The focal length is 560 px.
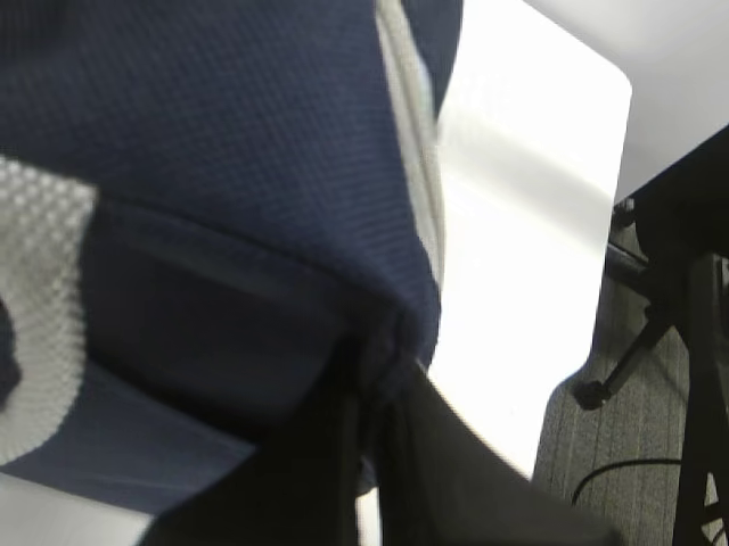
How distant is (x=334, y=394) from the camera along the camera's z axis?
92 millimetres

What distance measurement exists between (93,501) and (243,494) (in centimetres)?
22.3

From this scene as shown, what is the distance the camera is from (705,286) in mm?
436

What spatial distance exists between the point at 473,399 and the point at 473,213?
137 mm

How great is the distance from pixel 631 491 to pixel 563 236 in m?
0.927

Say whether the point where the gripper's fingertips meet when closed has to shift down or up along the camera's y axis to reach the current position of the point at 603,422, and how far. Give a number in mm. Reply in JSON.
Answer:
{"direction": "down", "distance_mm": 315}

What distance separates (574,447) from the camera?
1113mm

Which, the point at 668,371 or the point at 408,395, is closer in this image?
the point at 408,395

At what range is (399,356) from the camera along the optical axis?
0.098 m

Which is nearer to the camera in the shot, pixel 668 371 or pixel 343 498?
pixel 343 498

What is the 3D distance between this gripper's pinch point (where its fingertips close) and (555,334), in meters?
0.291

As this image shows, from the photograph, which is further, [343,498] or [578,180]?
[578,180]

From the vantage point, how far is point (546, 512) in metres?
0.061

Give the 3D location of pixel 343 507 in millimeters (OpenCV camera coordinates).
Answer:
(-2, 27, 61)

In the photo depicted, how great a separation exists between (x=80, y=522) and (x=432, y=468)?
22.9cm

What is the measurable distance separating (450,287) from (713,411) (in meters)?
0.208

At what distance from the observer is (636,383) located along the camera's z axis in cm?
124.8

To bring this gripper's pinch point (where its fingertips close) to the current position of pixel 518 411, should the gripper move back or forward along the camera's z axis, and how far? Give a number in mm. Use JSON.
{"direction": "forward", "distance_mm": 225}

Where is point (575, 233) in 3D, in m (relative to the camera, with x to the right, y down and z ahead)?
(0.164, -0.016, 0.438)

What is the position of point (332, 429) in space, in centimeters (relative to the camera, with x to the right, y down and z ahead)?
(-0.5, 2.5, 8.1)

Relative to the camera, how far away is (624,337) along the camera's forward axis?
4.103ft

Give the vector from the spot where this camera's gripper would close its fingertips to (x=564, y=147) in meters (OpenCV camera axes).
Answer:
(0.171, -0.125, 0.368)

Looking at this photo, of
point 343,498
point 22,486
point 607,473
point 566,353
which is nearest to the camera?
point 343,498

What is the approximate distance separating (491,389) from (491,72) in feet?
0.965

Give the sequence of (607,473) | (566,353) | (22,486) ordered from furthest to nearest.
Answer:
(607,473) > (566,353) > (22,486)

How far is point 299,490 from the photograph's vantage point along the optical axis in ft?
0.212

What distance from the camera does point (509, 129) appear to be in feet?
1.544
